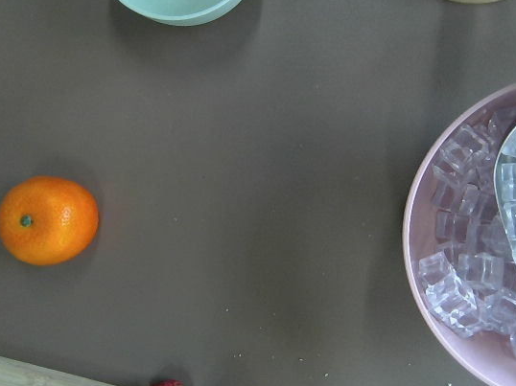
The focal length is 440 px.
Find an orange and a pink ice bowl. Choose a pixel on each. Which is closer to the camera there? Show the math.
Orange: at (46, 221), depth ≈ 33.9 cm
Pink ice bowl: at (497, 245), depth ≈ 29.8 cm
Comparison: 29.8 < 33.9
Closer to the camera: pink ice bowl
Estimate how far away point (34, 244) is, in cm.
33.9
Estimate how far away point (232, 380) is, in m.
0.373
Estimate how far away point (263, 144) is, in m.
0.375
